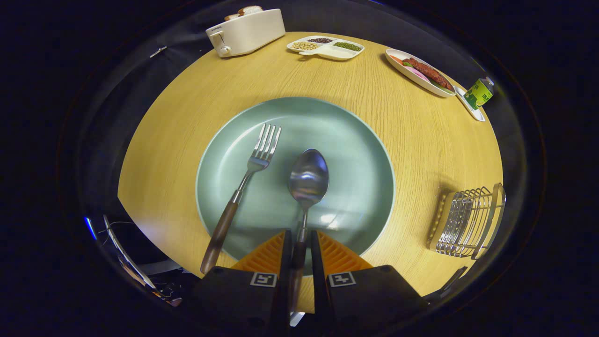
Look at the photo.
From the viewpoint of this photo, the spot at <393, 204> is 12 cm away.
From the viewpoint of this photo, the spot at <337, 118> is 16 cm away.
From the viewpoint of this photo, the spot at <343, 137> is 16 cm away.
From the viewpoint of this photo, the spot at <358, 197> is 15 cm away.
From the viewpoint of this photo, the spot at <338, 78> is 20 cm away.
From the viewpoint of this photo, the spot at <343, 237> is 14 cm away.
